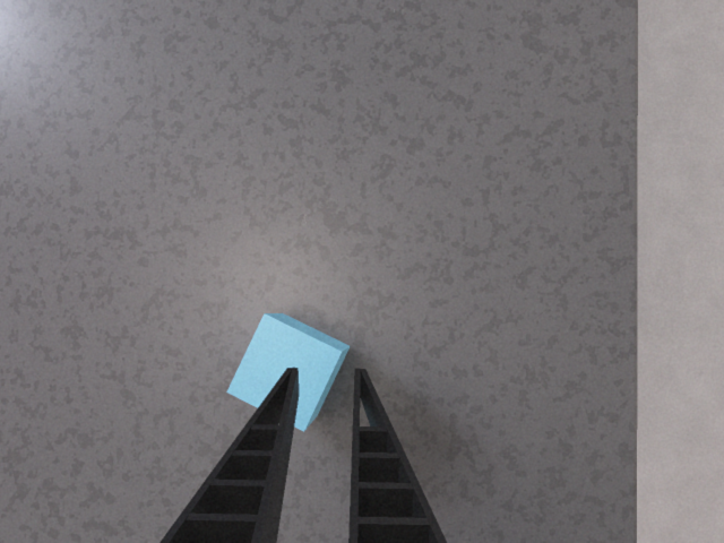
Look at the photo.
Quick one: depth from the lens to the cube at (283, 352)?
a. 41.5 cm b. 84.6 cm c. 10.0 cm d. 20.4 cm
d
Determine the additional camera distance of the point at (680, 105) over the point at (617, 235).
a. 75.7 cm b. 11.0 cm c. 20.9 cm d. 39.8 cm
a
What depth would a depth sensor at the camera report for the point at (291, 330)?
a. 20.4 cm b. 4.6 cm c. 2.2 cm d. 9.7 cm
a
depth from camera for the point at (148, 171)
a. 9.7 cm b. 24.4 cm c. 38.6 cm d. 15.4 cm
b
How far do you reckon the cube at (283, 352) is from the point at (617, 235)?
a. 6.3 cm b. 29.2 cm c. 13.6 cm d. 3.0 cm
c
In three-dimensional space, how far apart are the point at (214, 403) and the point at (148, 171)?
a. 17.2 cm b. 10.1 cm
b
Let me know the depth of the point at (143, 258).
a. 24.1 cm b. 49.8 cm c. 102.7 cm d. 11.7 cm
a
